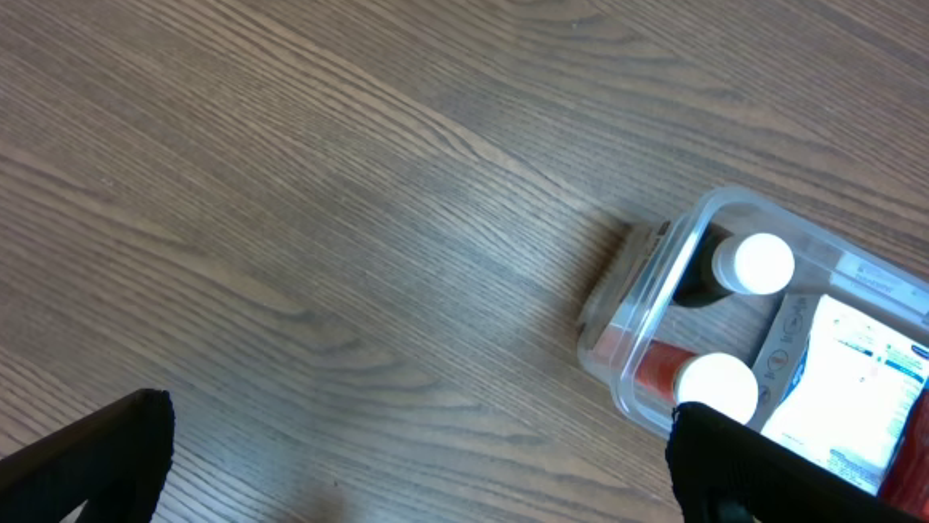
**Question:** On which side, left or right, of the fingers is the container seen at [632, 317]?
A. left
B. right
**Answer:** B.

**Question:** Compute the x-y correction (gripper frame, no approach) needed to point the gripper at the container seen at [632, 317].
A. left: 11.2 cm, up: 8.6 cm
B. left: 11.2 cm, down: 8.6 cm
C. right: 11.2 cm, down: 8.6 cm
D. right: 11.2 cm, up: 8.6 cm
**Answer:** C.

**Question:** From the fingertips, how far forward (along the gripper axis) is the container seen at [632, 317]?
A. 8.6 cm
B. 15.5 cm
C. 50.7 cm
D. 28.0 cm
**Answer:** B.

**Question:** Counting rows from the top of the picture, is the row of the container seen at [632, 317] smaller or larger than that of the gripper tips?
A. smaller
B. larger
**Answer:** A.

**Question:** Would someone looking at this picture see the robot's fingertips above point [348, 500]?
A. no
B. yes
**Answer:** B.

